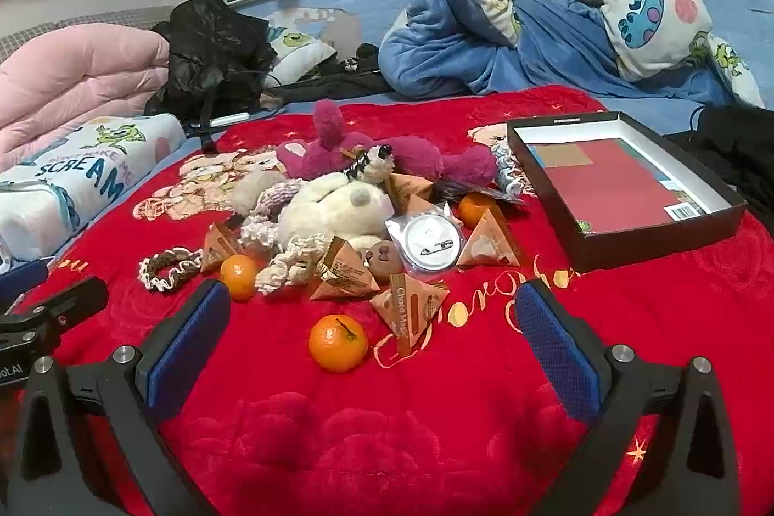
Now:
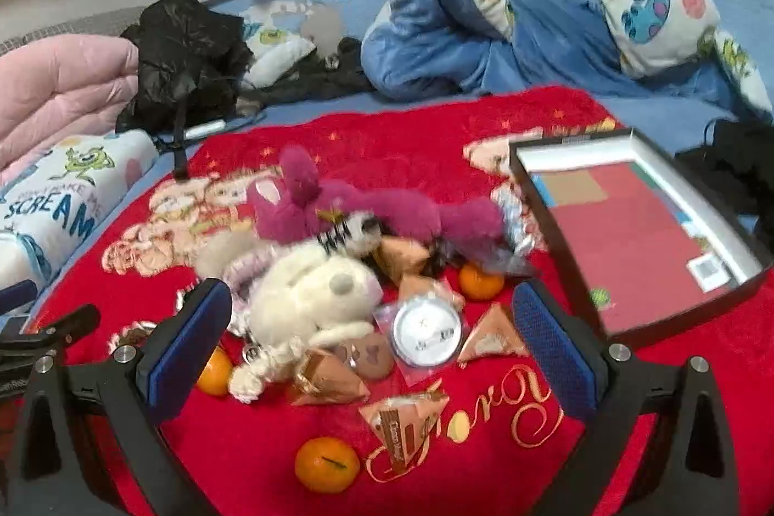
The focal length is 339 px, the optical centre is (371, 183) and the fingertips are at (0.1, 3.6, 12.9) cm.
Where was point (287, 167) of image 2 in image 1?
[317, 114]
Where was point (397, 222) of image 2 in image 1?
[408, 162]
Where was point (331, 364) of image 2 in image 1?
[348, 252]
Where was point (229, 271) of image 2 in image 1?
[263, 196]
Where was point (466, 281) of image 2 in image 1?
[464, 208]
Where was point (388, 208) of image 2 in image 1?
[400, 151]
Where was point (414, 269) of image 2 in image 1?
[421, 195]
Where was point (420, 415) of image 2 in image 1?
[424, 289]
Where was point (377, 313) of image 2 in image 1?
[388, 223]
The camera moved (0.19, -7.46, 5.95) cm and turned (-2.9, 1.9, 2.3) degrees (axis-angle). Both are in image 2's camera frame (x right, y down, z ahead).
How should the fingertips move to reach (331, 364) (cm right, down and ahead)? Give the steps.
Match in image 1: (348, 252)
Lens distortion: too large to triangulate
Estimated depth ≈ 19.0 cm
Right of the camera ≈ -2.5 cm
Down from the camera ≈ 11.4 cm
From the fingertips = (right, down, depth) − fingertips = (-2.5, 11.4, 19.0) − (0.1, 3.6, 12.9) = (-2.6, 7.8, 6.1) cm
Would the fingertips close on that exact spot? no
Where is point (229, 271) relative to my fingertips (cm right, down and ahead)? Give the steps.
Match in image 1: (263, 196)
Lens distortion: too large to triangulate
Estimated depth ≈ 26.6 cm
Right of the camera ≈ -12.2 cm
Down from the camera ≈ 7.6 cm
From the fingertips = (right, down, depth) − fingertips = (-12.2, 7.6, 26.6) − (0.1, 3.6, 12.9) = (-12.3, 4.0, 13.7) cm
Would the fingertips close on that exact spot? no
